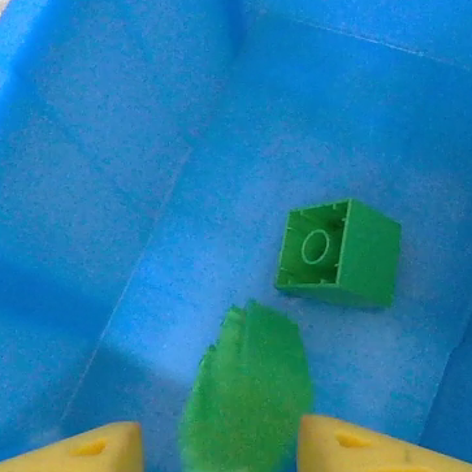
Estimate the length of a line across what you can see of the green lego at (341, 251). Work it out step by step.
True size ≈ 4.1 cm
Endpoints: (284, 242), (397, 260)
Apparent size = √((397 - 284)² + (260 - 242)²) = 114 px
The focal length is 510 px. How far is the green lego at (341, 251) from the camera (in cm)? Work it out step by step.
Distance = focal length × true size / apparent size = 510 × 4.1 / 114 = 18.3 cm
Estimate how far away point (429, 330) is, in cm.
18.4
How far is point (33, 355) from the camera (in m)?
0.163
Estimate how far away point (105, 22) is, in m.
0.137
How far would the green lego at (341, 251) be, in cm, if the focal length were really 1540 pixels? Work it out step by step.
Distance = focal length × true size / apparent size = 1540 × 4.1 / 114 = 55.4 cm
